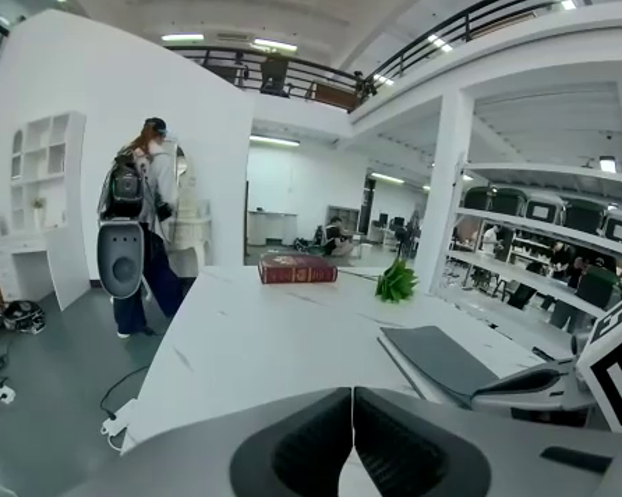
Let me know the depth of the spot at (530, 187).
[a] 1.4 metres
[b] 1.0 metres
a
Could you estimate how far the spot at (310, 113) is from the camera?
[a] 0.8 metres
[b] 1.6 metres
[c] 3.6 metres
c
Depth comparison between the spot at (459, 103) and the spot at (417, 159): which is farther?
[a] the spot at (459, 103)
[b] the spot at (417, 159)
b
